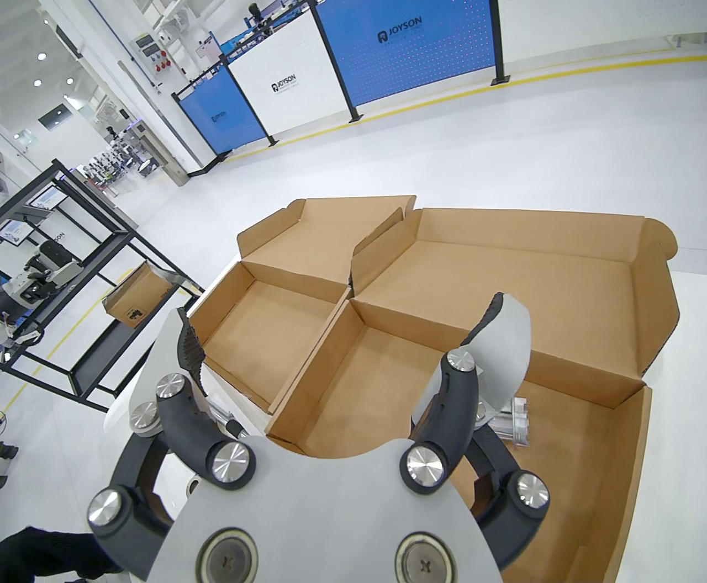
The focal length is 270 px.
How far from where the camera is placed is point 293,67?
289.9 centimetres

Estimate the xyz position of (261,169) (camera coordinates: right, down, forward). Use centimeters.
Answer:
(-94.9, -122.2, 323.2)

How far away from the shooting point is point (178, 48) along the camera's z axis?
3.543 meters

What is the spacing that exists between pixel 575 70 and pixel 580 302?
2762 mm

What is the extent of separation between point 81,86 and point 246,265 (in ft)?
17.721

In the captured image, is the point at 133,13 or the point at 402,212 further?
the point at 133,13

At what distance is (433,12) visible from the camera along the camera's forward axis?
214.8cm

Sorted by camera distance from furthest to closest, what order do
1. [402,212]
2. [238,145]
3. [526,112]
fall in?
[238,145]
[526,112]
[402,212]

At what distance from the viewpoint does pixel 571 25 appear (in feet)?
5.857

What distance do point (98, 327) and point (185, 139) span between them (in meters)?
2.632

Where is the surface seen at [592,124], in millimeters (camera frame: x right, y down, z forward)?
(1483, -850, 1420)

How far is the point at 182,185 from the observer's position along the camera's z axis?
409.5 centimetres

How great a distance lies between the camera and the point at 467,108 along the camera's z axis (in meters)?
2.170

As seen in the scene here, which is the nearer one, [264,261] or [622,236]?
[622,236]

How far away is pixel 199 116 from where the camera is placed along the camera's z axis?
3.711 m

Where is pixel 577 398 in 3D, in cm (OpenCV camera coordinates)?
(25.7, 13.9, 26.2)

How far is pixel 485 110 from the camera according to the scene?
202.9cm

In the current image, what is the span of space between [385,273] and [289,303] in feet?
0.727

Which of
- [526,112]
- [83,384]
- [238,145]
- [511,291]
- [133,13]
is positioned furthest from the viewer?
[238,145]

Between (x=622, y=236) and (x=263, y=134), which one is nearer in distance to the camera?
(x=622, y=236)

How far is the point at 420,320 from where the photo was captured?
342 mm

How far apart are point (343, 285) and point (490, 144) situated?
1825 millimetres

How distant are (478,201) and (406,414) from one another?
1402mm
